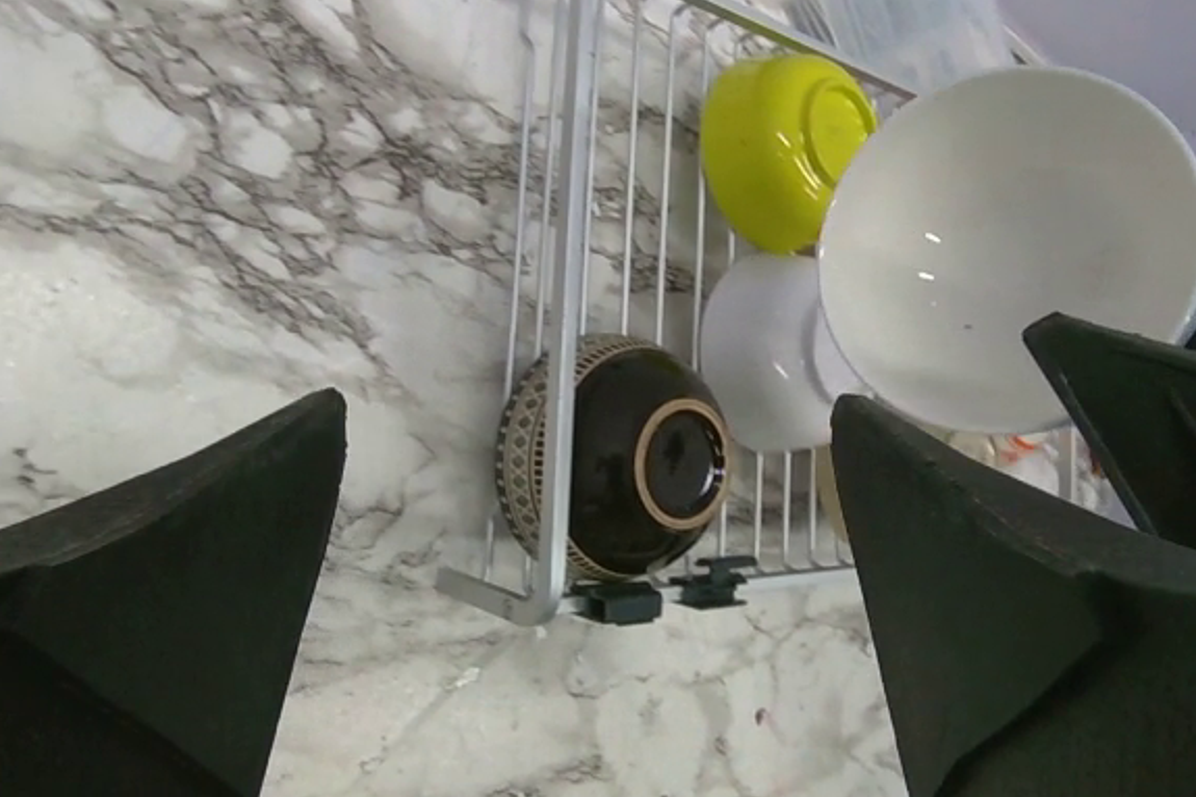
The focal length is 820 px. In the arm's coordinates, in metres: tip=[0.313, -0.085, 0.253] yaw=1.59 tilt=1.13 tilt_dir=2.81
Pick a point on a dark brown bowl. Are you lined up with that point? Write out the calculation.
Dark brown bowl: pixel (647, 435)
Going straight down, the gripper lands at: (265, 420)
Error right in the image ≈ 0.119 m
Error up in the image ≈ -0.006 m
Image right, in the arm's axes = (cos(yaw), sin(yaw)) = (cos(1.59), sin(1.59)) = (-0.019, 1.000)
Image up, in the arm's axes = (-sin(yaw), cos(yaw)) = (-1.000, -0.019)
Move = error right × image right + error up × image up = 0.119 × (-0.019, 1.000) + (-0.006) × (-1.000, -0.019) = (0.004, 0.119) m
Goal = tip + move = (0.313, -0.085) + (0.004, 0.119) = (0.317, 0.034) m
Length of the move = √(0.004² + 0.119²) = 0.119 m
Lined up (within 0.02 m)? 0.119 ≥ 0.02, so no
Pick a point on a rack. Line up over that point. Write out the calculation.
Rack: pixel (620, 246)
Going straight down, the gripper lands at: (265, 420)
Error right in the image ≈ 0.182 m
Error up in the image ≈ 0.098 m
Image right, in the arm's axes = (cos(yaw), sin(yaw)) = (cos(1.59), sin(1.59)) = (-0.019, 1.000)
Image up, in the arm's axes = (-sin(yaw), cos(yaw)) = (-1.000, -0.019)
Move = error right × image right + error up × image up = 0.182 × (-0.019, 1.000) + 0.098 × (-1.000, -0.019) = (-0.101, 0.180) m
Goal = tip + move = (0.313, -0.085) + (-0.101, 0.180) = (0.212, 0.095) m
Length of the move = √((-0.101)² + 0.180²) = 0.206 m
Lined up to begin with (within 0.02 m)? 0.206 ≥ 0.02, so no
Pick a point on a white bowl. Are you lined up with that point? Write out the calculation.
White bowl: pixel (1022, 194)
Going straight down, the gripper lands at: (265, 420)
Error right in the image ≈ 0.167 m
Error up in the image ≈ 0.071 m
Image right, in the arm's axes = (cos(yaw), sin(yaw)) = (cos(1.59), sin(1.59)) = (-0.019, 1.000)
Image up, in the arm's axes = (-sin(yaw), cos(yaw)) = (-1.000, -0.019)
Move = error right × image right + error up × image up = 0.167 × (-0.019, 1.000) + 0.071 × (-1.000, -0.019) = (-0.074, 0.166) m
Goal = tip + move = (0.313, -0.085) + (-0.074, 0.166) = (0.239, 0.081) m
Length of the move = √((-0.074)² + 0.166²) = 0.182 m
Lined up (within 0.02 m)? 0.182 ≥ 0.02, so no
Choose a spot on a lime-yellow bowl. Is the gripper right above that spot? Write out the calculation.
Lime-yellow bowl: pixel (787, 121)
Going straight down, the gripper lands at: (265, 420)
Error right in the image ≈ 0.217 m
Error up in the image ≈ 0.150 m
Image right, in the arm's axes = (cos(yaw), sin(yaw)) = (cos(1.59), sin(1.59)) = (-0.019, 1.000)
Image up, in the arm's axes = (-sin(yaw), cos(yaw)) = (-1.000, -0.019)
Move = error right × image right + error up × image up = 0.217 × (-0.019, 1.000) + 0.150 × (-1.000, -0.019) = (-0.154, 0.214) m
Goal = tip + move = (0.313, -0.085) + (-0.154, 0.214) = (0.159, 0.129) m
Length of the move = √((-0.154)² + 0.214²) = 0.264 m
Lined up (within 0.02 m)? 0.264 ≥ 0.02, so no
